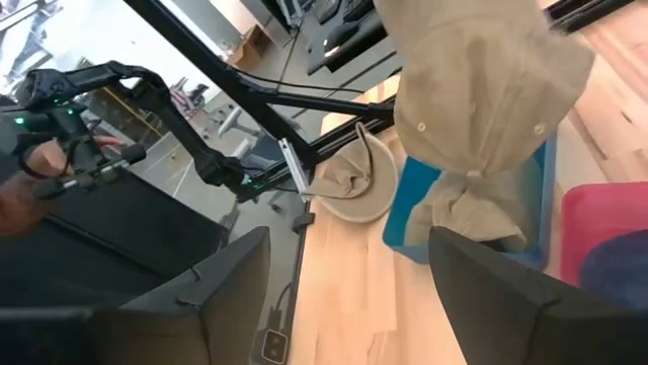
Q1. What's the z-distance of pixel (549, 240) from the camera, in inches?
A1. 14.2 inches.

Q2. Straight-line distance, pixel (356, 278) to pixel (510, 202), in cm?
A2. 26.1 centimeters.

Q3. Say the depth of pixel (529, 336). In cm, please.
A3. 6.3 centimeters.

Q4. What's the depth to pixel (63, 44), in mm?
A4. 4526 millimeters.

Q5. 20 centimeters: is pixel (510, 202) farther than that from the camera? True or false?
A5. True.

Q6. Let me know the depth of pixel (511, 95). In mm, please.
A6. 271 millimeters.

